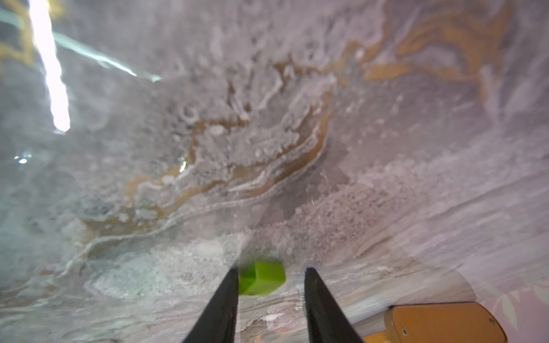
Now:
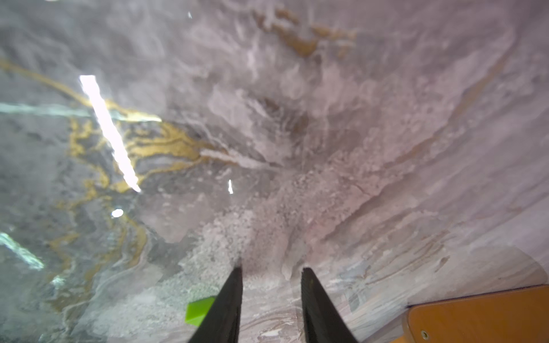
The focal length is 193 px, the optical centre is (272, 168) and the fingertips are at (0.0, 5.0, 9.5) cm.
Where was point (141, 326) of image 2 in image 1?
[160, 286]
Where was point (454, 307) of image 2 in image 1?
[422, 311]
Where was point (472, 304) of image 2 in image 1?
[433, 310]
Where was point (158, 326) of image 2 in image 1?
[179, 290]
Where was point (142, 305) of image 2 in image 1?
[195, 257]
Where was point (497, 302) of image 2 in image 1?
[447, 311]
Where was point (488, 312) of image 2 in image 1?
[443, 318]
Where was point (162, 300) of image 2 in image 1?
[223, 255]
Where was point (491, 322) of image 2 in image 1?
[445, 326]
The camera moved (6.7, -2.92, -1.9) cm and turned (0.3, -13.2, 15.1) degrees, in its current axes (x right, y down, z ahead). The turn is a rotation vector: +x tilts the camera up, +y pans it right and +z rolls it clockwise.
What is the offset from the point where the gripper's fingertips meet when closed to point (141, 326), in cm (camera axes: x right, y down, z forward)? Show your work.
In image 1: (160, 286)
Lens distortion: small
Corrected for the turn = (160, 286) rotated by (-0.3, 13.2, -15.1) degrees = (243, 296)
Parallax in x = 243 - 141 = 102 px
Pixels from centre = 243 - 272 = -29 px
Depth = (focal length * move right - pixels from centre * move ahead) / parallax = (193 * 6.7 - (-29) * (-1.9)) / 102 = (1293.1 - 55.1) / 102 = 1238 / 102 = 12.1 cm
Right of the camera ≈ -8.3 cm
Down from the camera ≈ 9.3 cm
Offset = (right, down, depth) - fingertips = (-8.3, 9.3, 12.1) - (0.0, 5.0, 9.5) = (-8.3, 4.3, 2.6) cm
Between the fingers? no
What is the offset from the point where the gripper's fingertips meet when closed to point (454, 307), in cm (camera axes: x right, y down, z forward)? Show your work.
In image 1: (422, 311)
Lens distortion: small
Corrected for the turn = (422, 311) rotated by (-0.3, 13.2, -15.1) degrees = (559, 290)
Parallax in x = 559 - 454 = 105 px
Pixels from centre = 559 - 272 = 287 px
Depth = (focal length * move right - pixels from centre * move ahead) / parallax = (193 * 6.7 - 287 * (-1.9)) / 105 = (1293.1 - (-545.3)) / 105 = 1838.4 / 105 = 17.5 cm
Right of the camera ≈ 16.7 cm
Down from the camera ≈ 11.9 cm
Offset = (right, down, depth) - fingertips = (16.7, 11.9, 17.5) - (0.0, 5.0, 9.5) = (16.7, 6.9, 8.0) cm
Between the fingers? no
